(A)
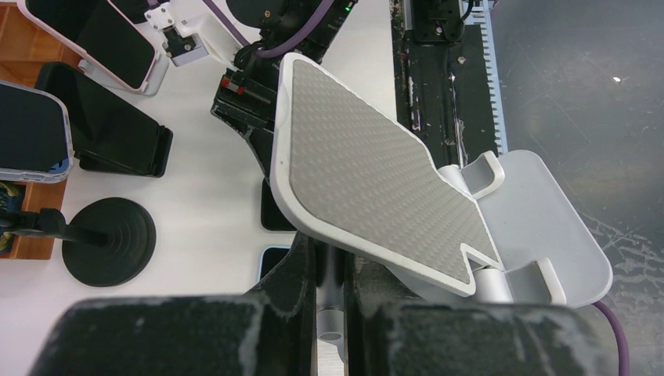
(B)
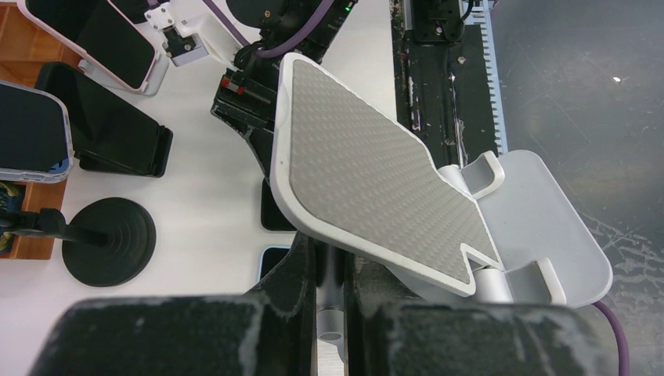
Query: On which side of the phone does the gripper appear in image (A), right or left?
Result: right
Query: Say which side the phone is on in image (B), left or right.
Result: left
